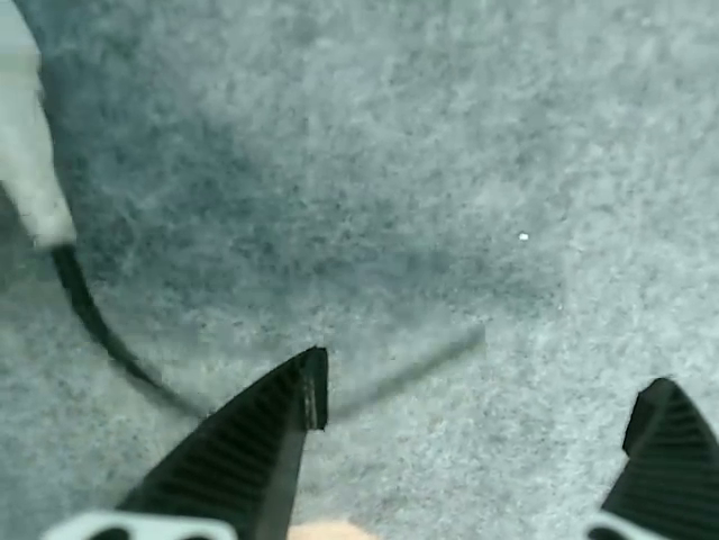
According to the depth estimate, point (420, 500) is 15 centimeters from the camera.
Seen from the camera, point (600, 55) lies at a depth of 12 centimeters.
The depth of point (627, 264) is 14 centimeters.
